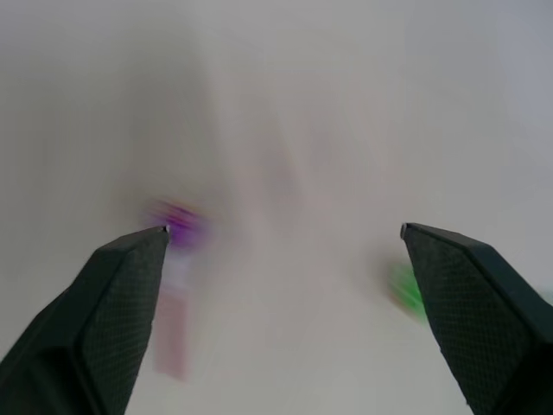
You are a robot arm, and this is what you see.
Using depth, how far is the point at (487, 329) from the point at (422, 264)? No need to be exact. About 29 mm.
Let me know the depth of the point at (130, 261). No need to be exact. About 73 mm.
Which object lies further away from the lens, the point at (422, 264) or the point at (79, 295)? The point at (422, 264).
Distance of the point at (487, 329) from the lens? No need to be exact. About 64 mm.
